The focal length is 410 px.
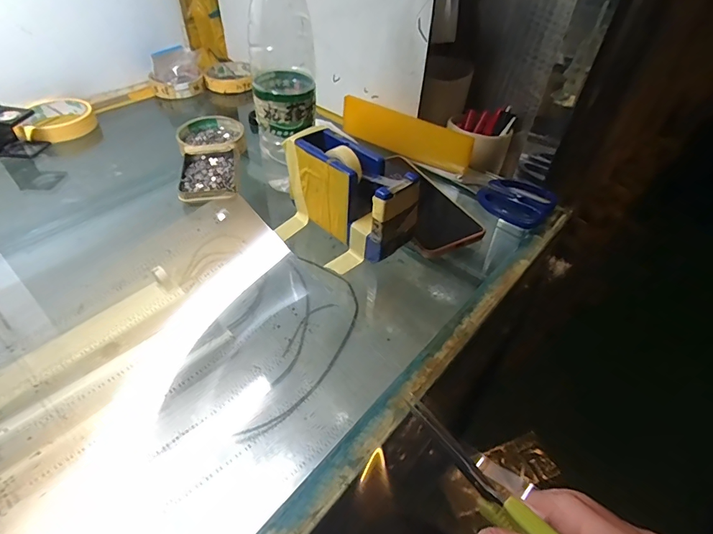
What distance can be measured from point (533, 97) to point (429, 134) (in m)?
0.146

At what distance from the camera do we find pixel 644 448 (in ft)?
3.803

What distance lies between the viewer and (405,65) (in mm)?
501

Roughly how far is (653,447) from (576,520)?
1192 mm

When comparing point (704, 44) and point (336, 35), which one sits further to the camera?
point (704, 44)

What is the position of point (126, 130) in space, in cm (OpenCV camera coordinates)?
(-40.1, -23.7, 71.6)

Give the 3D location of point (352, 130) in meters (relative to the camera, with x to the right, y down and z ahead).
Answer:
(-0.006, -0.191, 0.576)

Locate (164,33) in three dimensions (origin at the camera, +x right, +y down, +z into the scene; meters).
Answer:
(-0.313, -0.380, 0.669)

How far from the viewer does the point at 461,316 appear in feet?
1.146

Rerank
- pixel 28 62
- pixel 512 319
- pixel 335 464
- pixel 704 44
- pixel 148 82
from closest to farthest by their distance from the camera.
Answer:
pixel 335 464, pixel 28 62, pixel 148 82, pixel 704 44, pixel 512 319

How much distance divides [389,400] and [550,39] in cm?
45.3

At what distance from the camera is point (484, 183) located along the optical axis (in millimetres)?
487

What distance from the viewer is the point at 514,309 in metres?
1.348

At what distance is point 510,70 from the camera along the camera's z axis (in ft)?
1.775

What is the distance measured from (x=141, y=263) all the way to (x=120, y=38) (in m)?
0.351

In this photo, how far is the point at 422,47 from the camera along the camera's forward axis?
46.8 centimetres

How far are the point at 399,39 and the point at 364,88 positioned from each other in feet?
0.307

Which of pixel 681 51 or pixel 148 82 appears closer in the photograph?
pixel 148 82

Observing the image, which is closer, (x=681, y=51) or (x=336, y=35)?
(x=336, y=35)

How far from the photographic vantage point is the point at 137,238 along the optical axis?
0.772m

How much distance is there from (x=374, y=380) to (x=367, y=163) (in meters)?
0.256

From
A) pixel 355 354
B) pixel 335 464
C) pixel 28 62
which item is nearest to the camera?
pixel 335 464

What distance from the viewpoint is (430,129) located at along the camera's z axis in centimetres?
50.5
